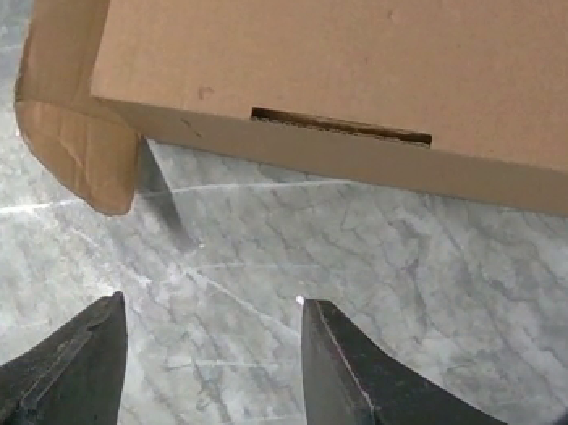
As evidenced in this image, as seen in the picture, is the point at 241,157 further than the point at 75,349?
Yes

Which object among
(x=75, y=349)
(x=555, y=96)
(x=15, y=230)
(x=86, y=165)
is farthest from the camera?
(x=15, y=230)

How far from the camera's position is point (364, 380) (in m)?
0.096

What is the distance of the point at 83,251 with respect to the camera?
1.016 feet

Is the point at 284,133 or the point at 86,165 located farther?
the point at 86,165

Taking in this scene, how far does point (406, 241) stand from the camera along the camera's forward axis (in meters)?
0.287

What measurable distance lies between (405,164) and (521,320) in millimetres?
79

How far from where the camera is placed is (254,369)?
28.9 cm

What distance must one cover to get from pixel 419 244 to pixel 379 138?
6.8cm

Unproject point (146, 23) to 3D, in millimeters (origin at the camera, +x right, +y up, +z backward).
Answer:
(-49, 67, -248)

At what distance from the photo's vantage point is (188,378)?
293mm

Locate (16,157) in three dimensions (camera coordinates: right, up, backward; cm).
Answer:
(-12.5, 2.6, -32.2)

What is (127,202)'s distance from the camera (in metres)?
0.284

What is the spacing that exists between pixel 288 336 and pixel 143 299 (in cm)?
6.6

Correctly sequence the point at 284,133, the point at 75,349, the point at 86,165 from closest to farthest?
the point at 75,349 → the point at 284,133 → the point at 86,165

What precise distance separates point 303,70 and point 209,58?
33 mm

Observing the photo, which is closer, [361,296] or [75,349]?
[75,349]

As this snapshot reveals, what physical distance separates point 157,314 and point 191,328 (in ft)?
0.054

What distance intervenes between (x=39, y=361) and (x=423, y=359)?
20.2cm

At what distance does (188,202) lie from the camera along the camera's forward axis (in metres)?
0.305

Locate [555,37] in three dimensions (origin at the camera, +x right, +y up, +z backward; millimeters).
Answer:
(85, 55, -226)

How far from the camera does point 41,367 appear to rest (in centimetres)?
9.9

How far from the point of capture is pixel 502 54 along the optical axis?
0.227m
